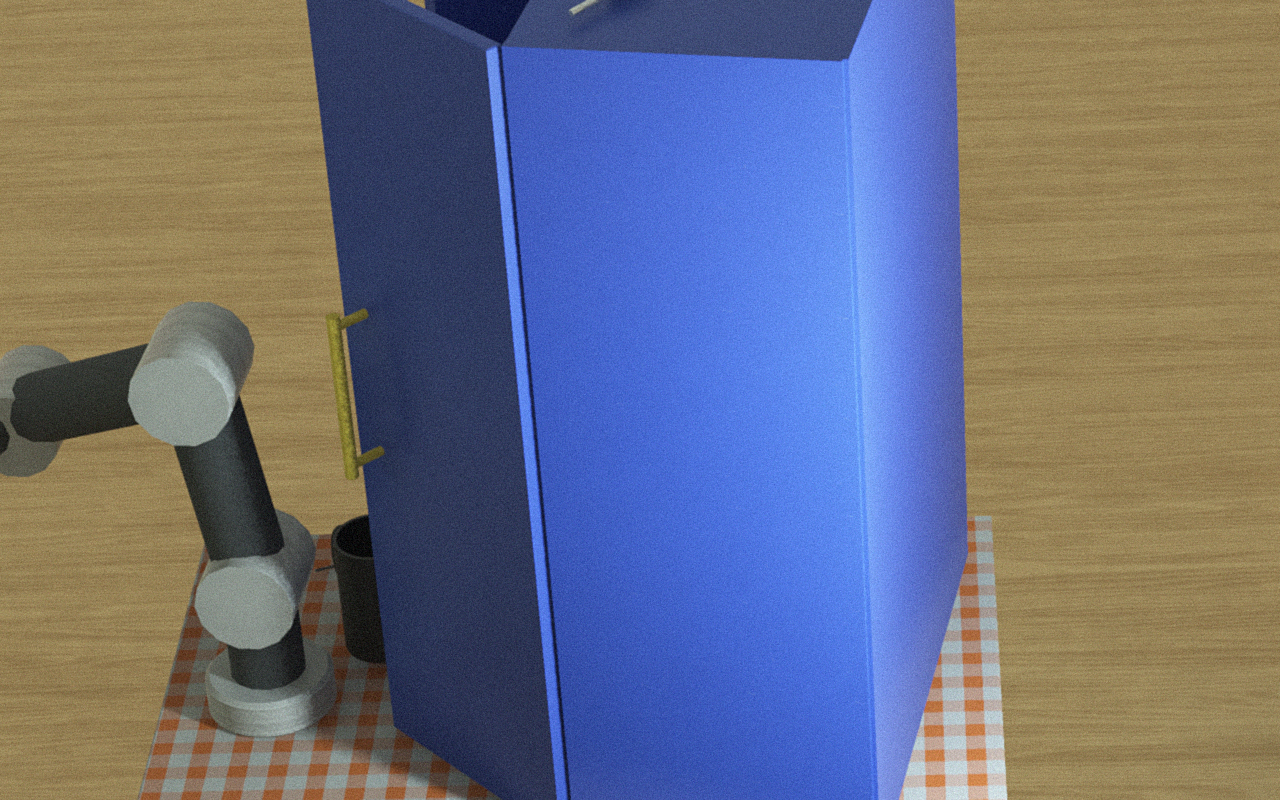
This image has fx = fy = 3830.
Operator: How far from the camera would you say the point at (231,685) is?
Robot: The photo places the point at (231,685) at a depth of 3.16 metres.
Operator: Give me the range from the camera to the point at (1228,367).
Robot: The distance between the lens and the point at (1228,367) is 5.37 metres.
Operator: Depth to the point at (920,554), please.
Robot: The point at (920,554) lies at roughly 3.06 metres from the camera.
